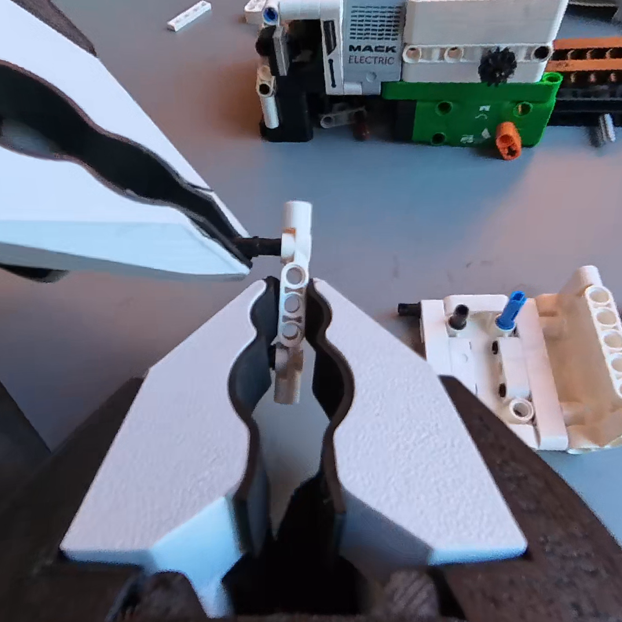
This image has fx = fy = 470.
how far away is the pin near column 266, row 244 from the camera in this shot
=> 13.3 cm
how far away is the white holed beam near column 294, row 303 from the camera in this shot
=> 12.9 cm
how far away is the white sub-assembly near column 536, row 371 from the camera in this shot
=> 15.6 cm
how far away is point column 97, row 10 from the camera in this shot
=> 33.2 cm
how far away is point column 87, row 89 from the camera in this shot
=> 11.8 cm
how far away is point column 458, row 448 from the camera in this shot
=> 7.9 cm
